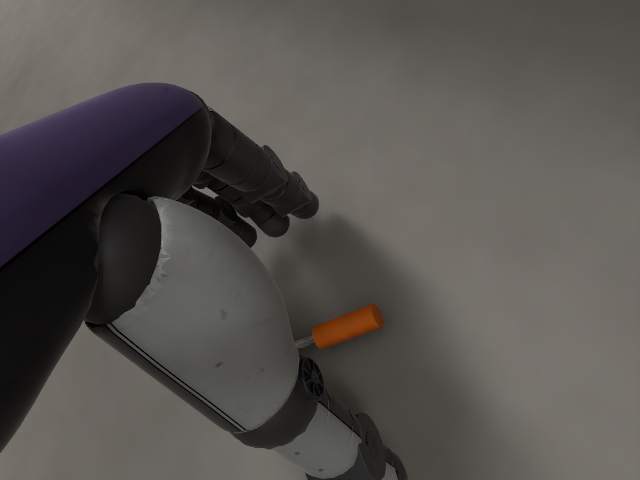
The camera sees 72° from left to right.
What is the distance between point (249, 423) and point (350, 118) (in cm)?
32.3

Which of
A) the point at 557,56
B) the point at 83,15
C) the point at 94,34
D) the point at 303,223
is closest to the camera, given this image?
the point at 557,56

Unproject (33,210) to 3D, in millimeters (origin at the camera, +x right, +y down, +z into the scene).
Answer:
(-63, -7, 97)

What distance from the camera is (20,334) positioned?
0.087 meters

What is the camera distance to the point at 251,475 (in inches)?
12.87

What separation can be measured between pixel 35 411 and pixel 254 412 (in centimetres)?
49.7

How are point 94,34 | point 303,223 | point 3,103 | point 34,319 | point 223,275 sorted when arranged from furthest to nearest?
point 3,103 → point 94,34 → point 303,223 → point 223,275 → point 34,319

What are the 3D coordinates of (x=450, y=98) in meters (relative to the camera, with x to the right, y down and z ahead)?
(0.107, -0.116, 0.361)

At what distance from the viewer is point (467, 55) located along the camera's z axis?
1.211ft

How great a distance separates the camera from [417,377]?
0.947ft

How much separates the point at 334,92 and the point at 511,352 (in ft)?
0.977

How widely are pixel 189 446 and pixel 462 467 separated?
0.746 ft

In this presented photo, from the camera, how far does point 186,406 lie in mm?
388

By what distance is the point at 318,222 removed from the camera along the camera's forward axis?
15.25 inches

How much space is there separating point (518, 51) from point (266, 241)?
0.862 ft

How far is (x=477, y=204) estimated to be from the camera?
313 mm

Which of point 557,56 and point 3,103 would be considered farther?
point 3,103

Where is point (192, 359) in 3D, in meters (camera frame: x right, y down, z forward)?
(-0.038, 0.036, 0.132)

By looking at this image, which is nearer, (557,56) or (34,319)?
(34,319)

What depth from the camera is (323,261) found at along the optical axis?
0.368 m

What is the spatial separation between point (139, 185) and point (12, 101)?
1.223 meters

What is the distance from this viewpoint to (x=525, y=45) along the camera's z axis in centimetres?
34.2

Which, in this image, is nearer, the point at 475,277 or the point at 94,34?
the point at 475,277
